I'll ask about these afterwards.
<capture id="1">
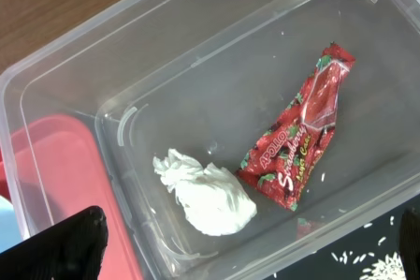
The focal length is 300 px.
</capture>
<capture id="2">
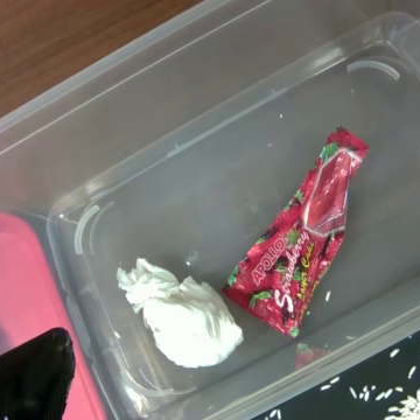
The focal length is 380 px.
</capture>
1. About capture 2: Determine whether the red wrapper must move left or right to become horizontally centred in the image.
left
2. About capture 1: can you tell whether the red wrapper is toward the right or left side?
right
